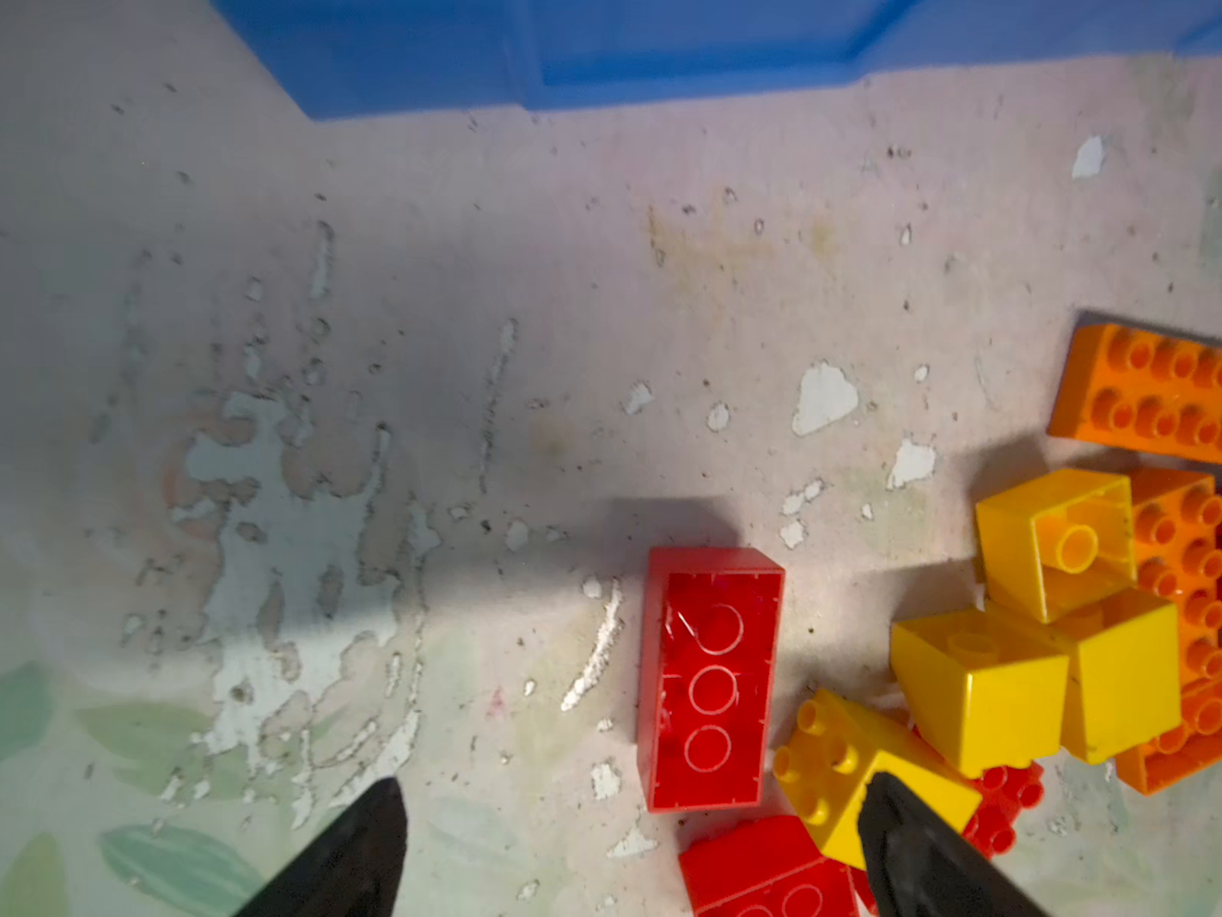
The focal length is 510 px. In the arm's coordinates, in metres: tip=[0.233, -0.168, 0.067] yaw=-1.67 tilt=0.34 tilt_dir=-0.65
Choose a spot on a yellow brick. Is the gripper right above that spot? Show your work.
Yellow brick: pixel (983, 679)
Where the gripper would land: (598, 642)
Offset right in the picture: about 0.099 m
Offset up in the picture: about -0.004 m
Picture right, in the arm's axes = (cos(yaw), sin(yaw)) = (cos(-1.67), sin(-1.67)) = (-0.099, -0.995)
Picture up, in the arm's axes = (-sin(yaw), cos(yaw)) = (0.995, -0.099)
Move = offset right * picture right + offset up * picture up = 0.099 * (-0.099, -0.995) + (-0.004) * (0.995, -0.099) = (-0.014, -0.098) m
Goal = tip + move = (0.233, -0.168) + (-0.014, -0.098) = (0.219, -0.266) m
Distance to move = sqrt((-0.014)^2 + (-0.098)^2) = 0.099 m
Lined up (within 0.02 m)? 0.099 >= 0.02, so no
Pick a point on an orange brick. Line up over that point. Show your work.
Orange brick: pixel (1166, 396)
Where the gripper would land: (598, 642)
Offset right in the picture: about 0.168 m
Offset up in the picture: about 0.065 m
Picture right, in the arm's axes = (cos(yaw), sin(yaw)) = (cos(-1.67), sin(-1.67)) = (-0.099, -0.995)
Picture up, in the arm's axes = (-sin(yaw), cos(yaw)) = (0.995, -0.099)
Move = offset right * picture right + offset up * picture up = 0.168 * (-0.099, -0.995) + 0.065 * (0.995, -0.099) = (0.048, -0.174) m
Goal = tip + move = (0.233, -0.168) + (0.048, -0.174) = (0.281, -0.342) m
Distance to move = sqrt(0.048^2 + (-0.174)^2) = 0.180 m
Already lined up (within 0.02 m)? 0.180 >= 0.02, so no
